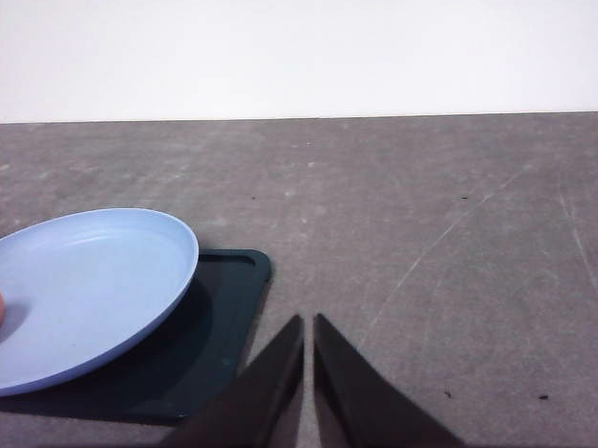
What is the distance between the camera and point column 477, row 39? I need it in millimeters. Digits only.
628

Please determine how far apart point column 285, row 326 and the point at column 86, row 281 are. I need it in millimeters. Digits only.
290

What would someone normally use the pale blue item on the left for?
Holding or serving food

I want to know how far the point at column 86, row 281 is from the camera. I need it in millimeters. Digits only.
352

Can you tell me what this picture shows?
A pale blue oval dish sits on a flat black item at the left of a mottled grey surface, with dark gripper fingers at the bottom and a white wall behind.

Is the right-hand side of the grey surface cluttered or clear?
Clear, apart from small marks

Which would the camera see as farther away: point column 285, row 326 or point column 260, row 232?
point column 260, row 232

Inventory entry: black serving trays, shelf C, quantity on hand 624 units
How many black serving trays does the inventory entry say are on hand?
The entry lists 624 units on hand.

